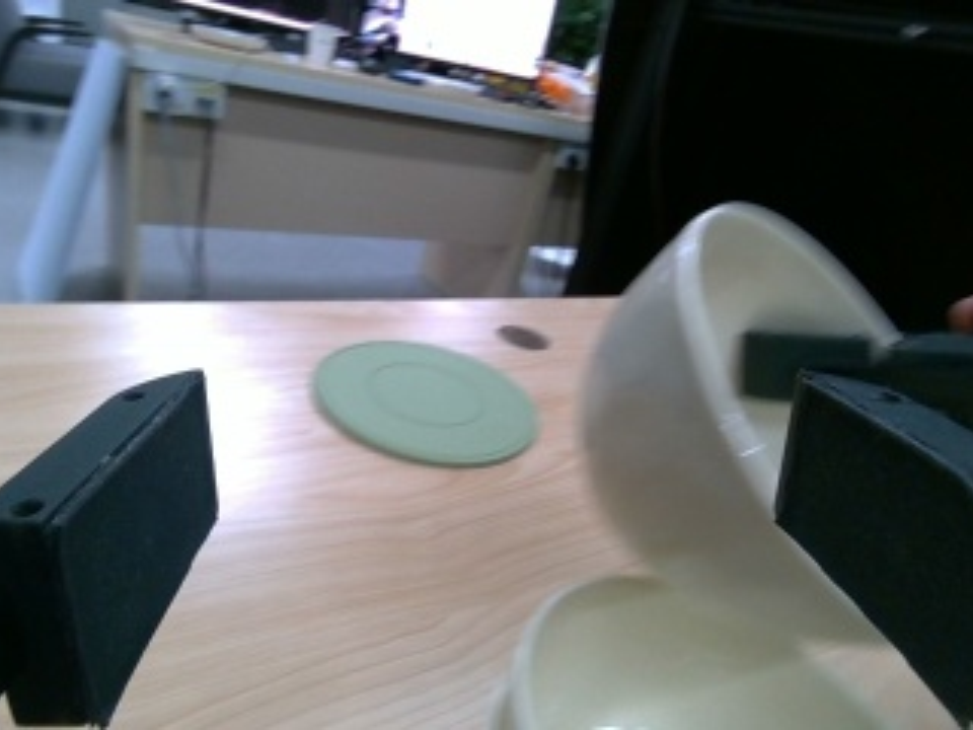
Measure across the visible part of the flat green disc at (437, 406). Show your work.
Real size ~ 15.7 cm
Opposite edges: (315, 379), (537, 428)
Apparent size = sqrt((537 - 315)**2 + (428 - 379)**2) = 227 px
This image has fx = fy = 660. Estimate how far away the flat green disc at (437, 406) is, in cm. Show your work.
Depth = focal length * real size / apparent size = 660 * 15.7 / 227 = 45.6 cm
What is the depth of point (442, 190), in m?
1.838
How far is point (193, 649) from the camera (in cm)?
25.7
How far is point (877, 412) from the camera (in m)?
0.081
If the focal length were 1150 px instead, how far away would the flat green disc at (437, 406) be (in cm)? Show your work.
Depth = focal length * real size / apparent size = 1150 * 15.7 / 227 = 79.5 cm
